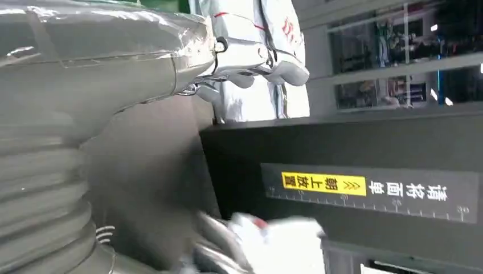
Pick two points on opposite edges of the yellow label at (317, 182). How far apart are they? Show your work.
Real span ≈ 8.5 cm
Endpoints: (282, 179), (365, 186)
Span in the image = sqrt((365 - 282)^2 + (186 - 179)^2) = 83 px
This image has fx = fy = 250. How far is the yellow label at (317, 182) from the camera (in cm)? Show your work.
Depth = focal length * real span / span in the image = 250 * 8.5 / 83 = 25.6 cm
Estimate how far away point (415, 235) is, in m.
0.225
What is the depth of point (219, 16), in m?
0.353
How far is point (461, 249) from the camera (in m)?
0.209
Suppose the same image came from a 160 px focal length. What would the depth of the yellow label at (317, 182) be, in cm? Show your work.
Depth = focal length * real span / span in the image = 160 * 8.5 / 83 = 16.4 cm
